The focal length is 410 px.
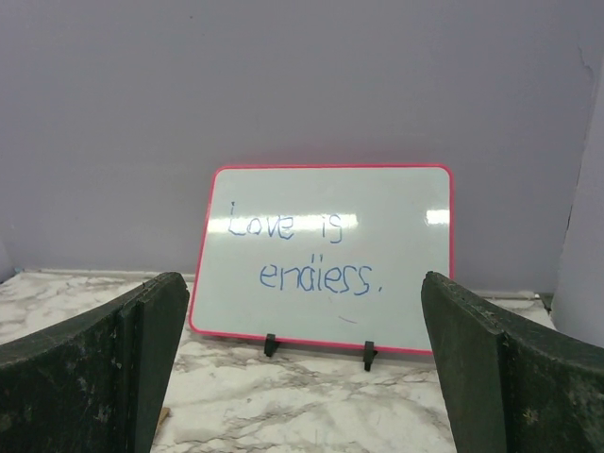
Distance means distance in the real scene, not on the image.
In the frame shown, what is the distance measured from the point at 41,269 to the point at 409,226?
85.6 cm

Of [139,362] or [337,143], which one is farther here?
[337,143]

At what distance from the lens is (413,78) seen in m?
0.645

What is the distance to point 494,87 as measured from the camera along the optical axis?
626mm

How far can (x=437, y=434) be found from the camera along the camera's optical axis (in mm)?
489

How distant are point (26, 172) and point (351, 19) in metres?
0.726

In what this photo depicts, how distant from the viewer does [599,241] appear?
0.592 m

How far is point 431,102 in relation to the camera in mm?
654

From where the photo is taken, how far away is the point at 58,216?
2.972 ft

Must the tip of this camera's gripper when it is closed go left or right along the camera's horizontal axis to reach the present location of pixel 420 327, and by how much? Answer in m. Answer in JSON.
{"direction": "right", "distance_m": 0.172}

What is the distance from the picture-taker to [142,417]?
11.2 centimetres

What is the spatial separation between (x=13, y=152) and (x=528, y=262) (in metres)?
1.042

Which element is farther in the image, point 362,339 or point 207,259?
point 207,259

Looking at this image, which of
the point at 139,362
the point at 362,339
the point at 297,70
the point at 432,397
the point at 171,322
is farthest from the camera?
the point at 297,70

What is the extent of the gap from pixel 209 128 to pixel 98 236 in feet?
1.230

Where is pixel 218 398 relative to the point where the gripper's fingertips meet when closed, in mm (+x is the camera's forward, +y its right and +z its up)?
(418, -115, -218)

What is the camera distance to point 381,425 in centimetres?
50.9

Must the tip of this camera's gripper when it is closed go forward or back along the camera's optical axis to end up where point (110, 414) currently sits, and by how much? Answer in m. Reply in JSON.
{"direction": "back", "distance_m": 0.052}

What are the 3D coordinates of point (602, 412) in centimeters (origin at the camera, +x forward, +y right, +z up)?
(5.3, 4.1, -2.5)

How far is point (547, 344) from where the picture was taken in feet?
0.253

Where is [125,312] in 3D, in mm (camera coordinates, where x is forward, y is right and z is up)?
(105, -45, -22)

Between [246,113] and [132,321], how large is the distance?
657mm

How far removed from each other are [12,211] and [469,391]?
1.077 meters

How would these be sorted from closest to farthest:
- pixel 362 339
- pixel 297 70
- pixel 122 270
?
pixel 362 339, pixel 297 70, pixel 122 270

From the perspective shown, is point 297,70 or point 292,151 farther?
point 292,151

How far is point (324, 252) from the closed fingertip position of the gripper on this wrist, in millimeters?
513

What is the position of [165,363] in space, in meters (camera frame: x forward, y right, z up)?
(0.130, -0.043, -0.043)
